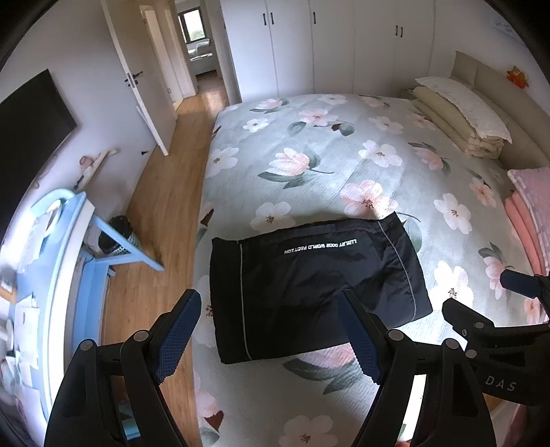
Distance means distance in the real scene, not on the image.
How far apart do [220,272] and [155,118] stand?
219.9 centimetres

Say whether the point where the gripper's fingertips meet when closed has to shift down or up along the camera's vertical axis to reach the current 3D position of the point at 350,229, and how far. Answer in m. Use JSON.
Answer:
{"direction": "up", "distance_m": 0.045}

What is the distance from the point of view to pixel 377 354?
6.9cm

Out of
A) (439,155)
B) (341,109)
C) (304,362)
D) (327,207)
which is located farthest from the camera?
(341,109)

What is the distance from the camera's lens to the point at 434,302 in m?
0.451

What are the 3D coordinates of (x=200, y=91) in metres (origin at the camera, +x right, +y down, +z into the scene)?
(-1.323, -2.695, 3.216)

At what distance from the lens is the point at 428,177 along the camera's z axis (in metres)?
0.699

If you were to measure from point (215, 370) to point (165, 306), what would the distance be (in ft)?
2.896

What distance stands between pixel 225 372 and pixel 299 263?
0.329 m

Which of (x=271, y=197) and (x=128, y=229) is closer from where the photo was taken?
(x=271, y=197)

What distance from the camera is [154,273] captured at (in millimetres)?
1282

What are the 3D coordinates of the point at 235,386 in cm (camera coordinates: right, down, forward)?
(-8.3, 37.0, 41.2)

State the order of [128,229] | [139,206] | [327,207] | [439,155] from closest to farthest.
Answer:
[327,207]
[439,155]
[128,229]
[139,206]

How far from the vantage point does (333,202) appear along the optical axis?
66.6 cm

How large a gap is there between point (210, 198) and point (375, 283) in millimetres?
605

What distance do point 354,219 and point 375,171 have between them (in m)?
0.319

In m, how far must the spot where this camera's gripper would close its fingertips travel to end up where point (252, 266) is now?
0.394

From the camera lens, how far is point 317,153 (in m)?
0.810

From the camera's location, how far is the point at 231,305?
18.84 inches

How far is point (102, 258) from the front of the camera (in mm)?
1108

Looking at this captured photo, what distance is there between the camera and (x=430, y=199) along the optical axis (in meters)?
0.640

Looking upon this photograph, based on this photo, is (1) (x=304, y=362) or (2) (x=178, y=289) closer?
(1) (x=304, y=362)

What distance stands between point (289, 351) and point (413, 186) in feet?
2.390

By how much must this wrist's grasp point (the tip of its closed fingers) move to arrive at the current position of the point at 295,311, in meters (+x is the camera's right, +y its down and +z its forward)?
(0.058, 0.141, 0.328)

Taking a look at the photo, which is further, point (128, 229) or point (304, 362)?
point (128, 229)

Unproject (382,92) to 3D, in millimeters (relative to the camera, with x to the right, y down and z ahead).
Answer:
(1205, -1521, 1665)

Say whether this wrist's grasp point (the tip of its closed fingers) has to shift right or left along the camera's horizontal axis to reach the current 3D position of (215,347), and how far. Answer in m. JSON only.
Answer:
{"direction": "left", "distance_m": 0.138}
